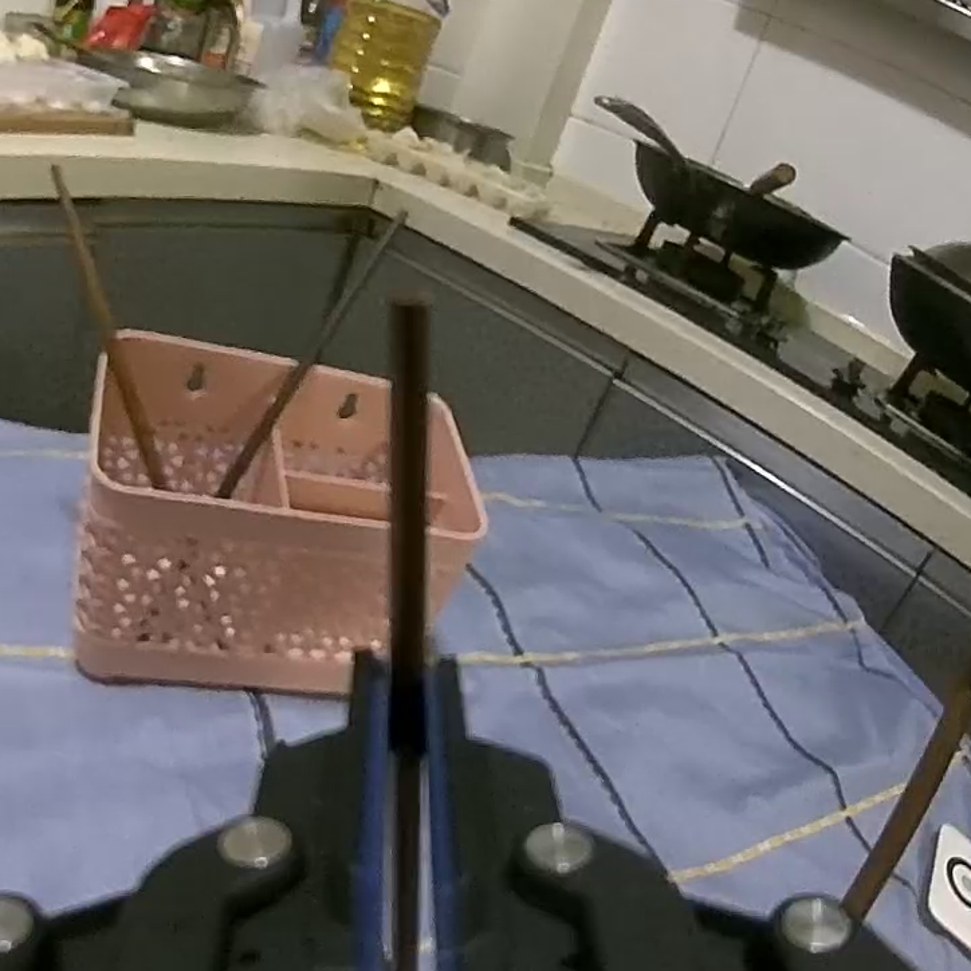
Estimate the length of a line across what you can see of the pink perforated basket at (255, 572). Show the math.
Real size ≈ 14.7 cm
Edge pixels: (225, 684), (246, 352)
Size in the image = sqrt((246 - 225)^2 + (684 - 352)^2) = 333 px
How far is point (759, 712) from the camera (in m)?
0.475
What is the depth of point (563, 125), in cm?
132.8
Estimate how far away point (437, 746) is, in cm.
9.5
